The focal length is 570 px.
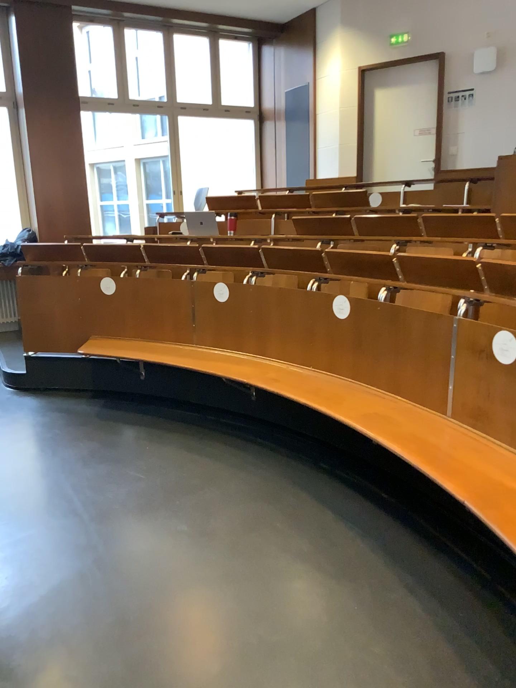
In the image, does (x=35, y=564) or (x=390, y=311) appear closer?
(x=35, y=564)

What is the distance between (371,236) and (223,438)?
1.77 m

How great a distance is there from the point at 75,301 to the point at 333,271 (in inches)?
89.8

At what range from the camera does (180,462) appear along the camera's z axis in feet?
11.4

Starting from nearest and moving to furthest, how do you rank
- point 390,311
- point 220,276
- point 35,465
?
point 390,311
point 35,465
point 220,276

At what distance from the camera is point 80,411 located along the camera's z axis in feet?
14.3

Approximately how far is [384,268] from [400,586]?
169 centimetres

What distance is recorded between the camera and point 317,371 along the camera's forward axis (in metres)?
3.55

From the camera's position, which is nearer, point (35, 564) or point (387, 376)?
point (35, 564)

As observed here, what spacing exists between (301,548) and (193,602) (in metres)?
0.56

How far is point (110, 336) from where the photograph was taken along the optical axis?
466 cm

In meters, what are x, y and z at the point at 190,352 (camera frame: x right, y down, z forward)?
(-0.47, 0.11, 4.08)

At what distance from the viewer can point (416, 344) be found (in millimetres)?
2896

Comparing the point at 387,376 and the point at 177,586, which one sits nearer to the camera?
the point at 177,586

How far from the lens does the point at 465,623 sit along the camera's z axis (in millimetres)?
2078

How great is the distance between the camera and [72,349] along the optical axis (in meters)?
4.86

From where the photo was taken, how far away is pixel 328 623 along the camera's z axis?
2.11 m

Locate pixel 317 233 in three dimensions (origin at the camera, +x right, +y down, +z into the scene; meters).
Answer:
(0.48, -0.82, 4.56)

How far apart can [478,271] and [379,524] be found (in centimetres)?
128

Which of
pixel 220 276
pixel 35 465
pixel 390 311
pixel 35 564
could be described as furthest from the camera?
pixel 220 276

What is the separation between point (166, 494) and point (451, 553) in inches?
57.4

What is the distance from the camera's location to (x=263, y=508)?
9.55 feet

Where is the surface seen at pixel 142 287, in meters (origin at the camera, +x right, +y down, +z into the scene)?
(-0.89, -0.38, 4.47)
